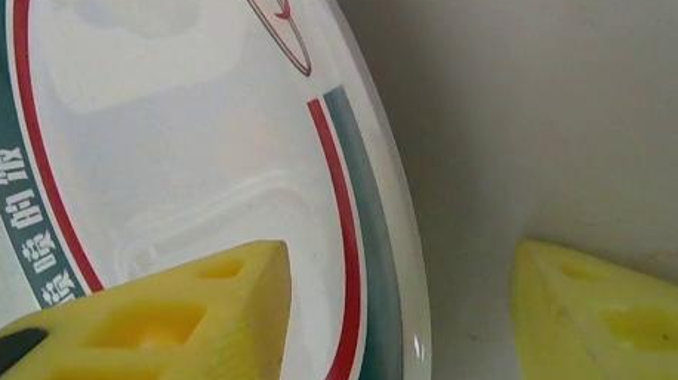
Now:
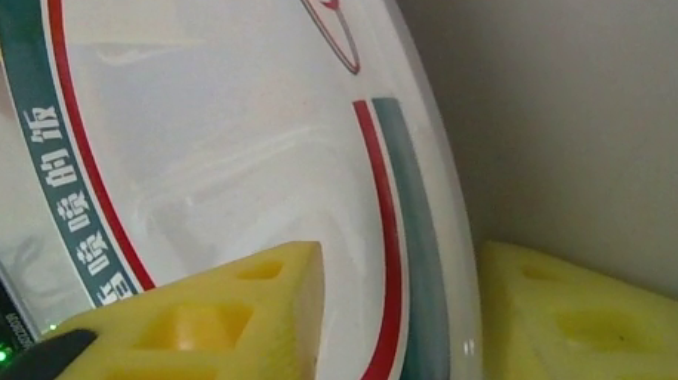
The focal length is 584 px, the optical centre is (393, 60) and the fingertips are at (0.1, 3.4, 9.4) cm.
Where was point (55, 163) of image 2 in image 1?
[20, 204]
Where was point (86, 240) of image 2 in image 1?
[52, 280]
